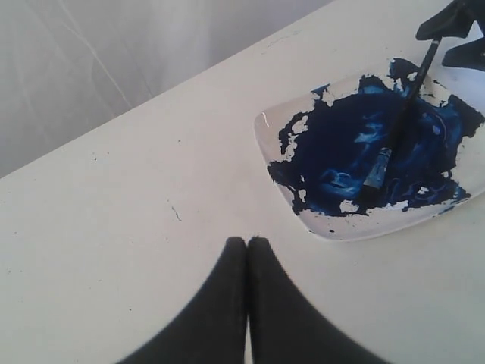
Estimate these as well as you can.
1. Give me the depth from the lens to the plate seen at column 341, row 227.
38.6 centimeters
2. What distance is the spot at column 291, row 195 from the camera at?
42.9 centimeters
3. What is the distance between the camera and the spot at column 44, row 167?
59.5 centimeters
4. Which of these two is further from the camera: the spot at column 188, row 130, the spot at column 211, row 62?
the spot at column 211, row 62
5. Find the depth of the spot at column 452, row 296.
32.4 centimeters
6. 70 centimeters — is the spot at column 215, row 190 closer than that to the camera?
yes
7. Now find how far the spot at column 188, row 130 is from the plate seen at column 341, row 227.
28.8 centimeters
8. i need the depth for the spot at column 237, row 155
50.9 centimeters
